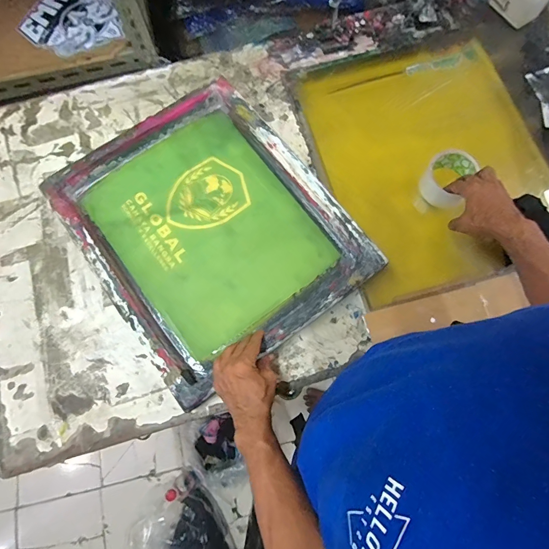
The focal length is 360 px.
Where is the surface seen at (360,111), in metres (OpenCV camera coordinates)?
(0.181, -0.338, 0.744)

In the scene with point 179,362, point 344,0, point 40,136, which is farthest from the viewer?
point 344,0

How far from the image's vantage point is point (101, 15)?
0.762 metres

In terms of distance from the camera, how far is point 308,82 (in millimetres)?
745

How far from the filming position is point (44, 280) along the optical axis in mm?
660

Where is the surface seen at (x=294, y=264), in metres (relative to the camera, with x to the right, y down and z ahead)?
(0.037, -0.017, 0.640)

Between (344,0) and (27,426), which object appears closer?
(27,426)

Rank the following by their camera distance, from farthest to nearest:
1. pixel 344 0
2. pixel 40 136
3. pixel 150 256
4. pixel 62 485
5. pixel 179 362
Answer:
pixel 62 485
pixel 344 0
pixel 40 136
pixel 150 256
pixel 179 362

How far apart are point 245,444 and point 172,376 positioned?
0.539 feet

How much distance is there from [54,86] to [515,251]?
3.000 ft

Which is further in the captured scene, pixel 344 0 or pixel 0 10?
pixel 344 0

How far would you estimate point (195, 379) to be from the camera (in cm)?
58.4

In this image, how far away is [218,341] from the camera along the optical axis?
582 mm

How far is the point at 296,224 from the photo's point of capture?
26.12 inches

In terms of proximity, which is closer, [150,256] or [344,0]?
[150,256]

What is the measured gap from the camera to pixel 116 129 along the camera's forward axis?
2.416ft

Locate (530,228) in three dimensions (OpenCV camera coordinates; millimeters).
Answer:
(358, -63, 482)

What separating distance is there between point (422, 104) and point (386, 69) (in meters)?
0.108

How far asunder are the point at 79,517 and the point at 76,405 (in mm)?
958

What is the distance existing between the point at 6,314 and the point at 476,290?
81.2 cm

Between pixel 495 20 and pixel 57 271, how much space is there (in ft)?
3.371

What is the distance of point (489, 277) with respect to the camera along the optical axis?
594 mm

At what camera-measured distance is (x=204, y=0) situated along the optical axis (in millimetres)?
910
